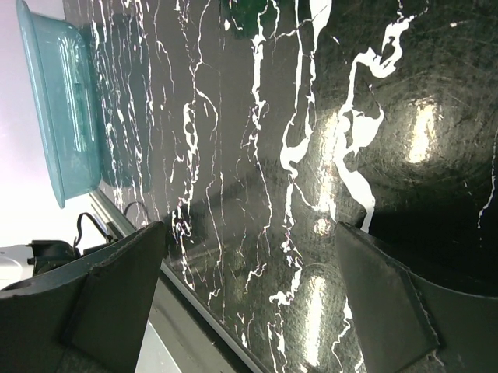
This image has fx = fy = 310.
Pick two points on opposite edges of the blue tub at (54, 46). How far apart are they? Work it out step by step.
True size ≈ 29.9 cm
Edge pixels: (49, 18), (83, 193)
Apparent size = √((83 - 49)² + (193 - 18)²) = 178 px
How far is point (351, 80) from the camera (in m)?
0.14
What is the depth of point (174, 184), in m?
0.33
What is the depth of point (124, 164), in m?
0.47
